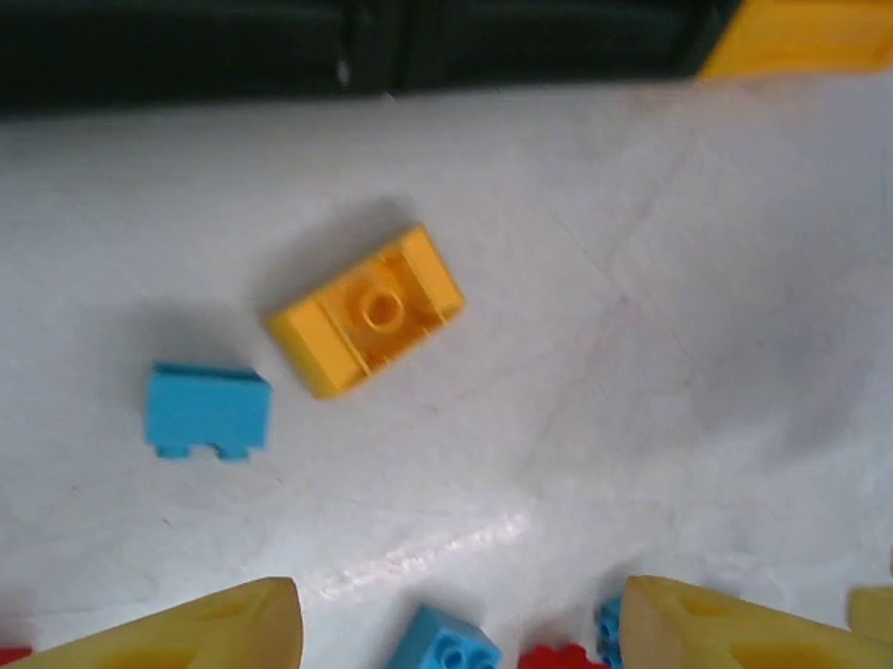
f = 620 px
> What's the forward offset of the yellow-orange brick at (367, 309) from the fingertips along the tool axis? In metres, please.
0.117 m
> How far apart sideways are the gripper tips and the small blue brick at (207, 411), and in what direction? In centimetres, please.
left: 6.8 cm
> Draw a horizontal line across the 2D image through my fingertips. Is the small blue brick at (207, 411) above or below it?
above
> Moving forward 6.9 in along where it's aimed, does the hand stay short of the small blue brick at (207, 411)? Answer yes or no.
no
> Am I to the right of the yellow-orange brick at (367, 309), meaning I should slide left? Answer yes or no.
yes
